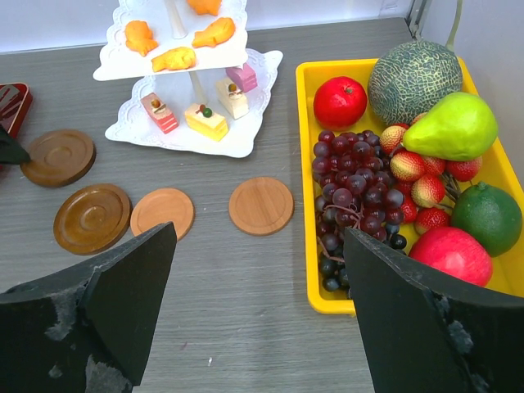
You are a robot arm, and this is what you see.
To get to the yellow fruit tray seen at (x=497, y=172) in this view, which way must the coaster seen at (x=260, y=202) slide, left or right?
Right
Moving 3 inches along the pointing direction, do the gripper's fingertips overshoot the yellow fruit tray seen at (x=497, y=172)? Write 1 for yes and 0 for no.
0
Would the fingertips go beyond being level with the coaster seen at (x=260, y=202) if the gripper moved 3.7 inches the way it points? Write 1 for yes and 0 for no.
0
